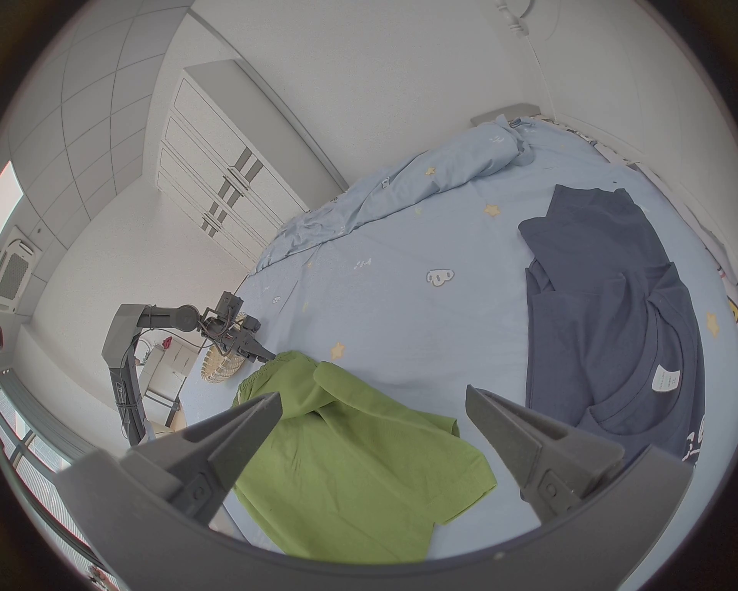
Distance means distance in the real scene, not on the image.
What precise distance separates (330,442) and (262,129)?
1766 millimetres

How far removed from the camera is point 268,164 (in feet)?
3.672

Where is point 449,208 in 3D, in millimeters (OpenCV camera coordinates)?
(205, -219, 455)

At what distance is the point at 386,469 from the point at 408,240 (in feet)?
1.451

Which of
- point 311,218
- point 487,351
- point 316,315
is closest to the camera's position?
point 487,351

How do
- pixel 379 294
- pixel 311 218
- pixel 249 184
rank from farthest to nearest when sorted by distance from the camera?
pixel 249 184 > pixel 311 218 > pixel 379 294

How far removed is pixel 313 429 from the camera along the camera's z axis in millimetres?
270

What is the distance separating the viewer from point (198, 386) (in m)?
0.707

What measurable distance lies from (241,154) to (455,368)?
1702mm

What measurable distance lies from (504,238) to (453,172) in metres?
0.309

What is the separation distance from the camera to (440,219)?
0.446 m

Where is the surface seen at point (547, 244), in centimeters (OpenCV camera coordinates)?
(27.3, -7.8, 23.3)

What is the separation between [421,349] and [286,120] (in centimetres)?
193.6

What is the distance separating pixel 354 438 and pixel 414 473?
3.48 inches

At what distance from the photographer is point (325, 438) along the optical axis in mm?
251

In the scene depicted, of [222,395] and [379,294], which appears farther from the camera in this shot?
[222,395]

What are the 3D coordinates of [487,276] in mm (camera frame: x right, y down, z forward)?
(189, -32, 286)

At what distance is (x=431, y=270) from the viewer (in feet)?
1.179

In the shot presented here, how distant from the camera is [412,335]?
0.302 m

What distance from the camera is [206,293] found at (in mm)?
2242

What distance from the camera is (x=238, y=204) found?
1.469 meters

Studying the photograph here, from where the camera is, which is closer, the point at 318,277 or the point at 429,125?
the point at 318,277

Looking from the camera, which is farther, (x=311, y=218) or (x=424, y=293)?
(x=311, y=218)
